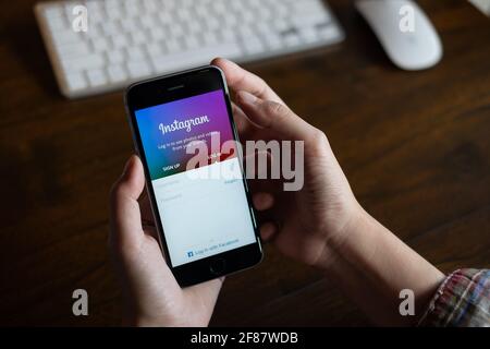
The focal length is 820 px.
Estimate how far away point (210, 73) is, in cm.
52.5
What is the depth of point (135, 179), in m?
0.498
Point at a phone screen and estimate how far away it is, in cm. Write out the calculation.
Position in the image: (195, 189)
Opposite edges: (178, 99), (212, 254)
Size in pixels = sqrt((212 - 178)**2 + (254 - 99)**2) = 159 px
Real size ~ 10.2 cm
Distance = focal length * real size / size in pixels = 820 * 10.2 / 159 = 52.6 cm
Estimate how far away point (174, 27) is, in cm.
62.3
